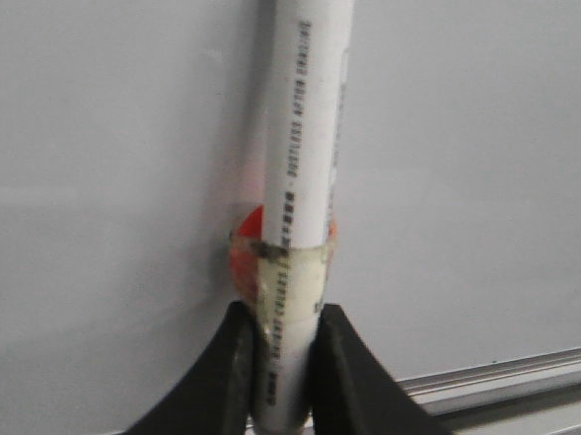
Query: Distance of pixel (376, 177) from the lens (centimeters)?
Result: ~13.9 cm
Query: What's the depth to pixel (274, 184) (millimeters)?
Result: ~97 mm
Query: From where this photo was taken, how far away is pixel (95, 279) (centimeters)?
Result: ~12.4 cm
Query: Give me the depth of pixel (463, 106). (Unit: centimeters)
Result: ~13.8 cm
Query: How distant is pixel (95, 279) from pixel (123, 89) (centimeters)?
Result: ~5.0 cm
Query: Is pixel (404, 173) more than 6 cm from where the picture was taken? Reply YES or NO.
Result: YES
